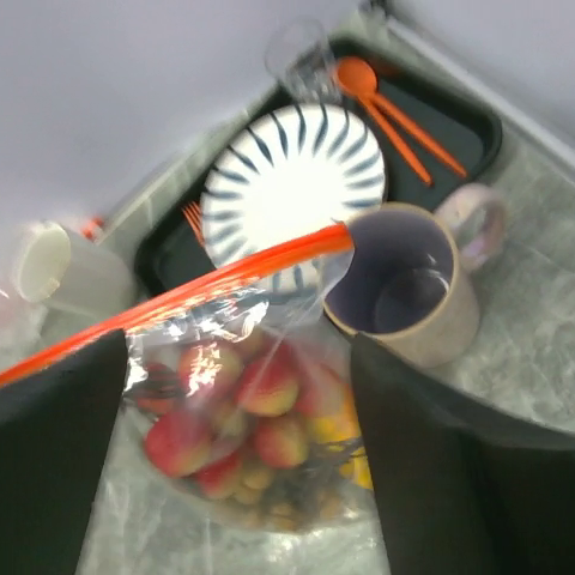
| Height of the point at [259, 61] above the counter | 23 mm |
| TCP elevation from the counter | 262 mm |
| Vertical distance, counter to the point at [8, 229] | 96 mm |
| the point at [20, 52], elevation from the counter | 212 mm |
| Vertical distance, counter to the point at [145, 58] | 122 mm |
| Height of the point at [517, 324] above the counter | 0 mm |
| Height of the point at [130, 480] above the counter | 0 mm |
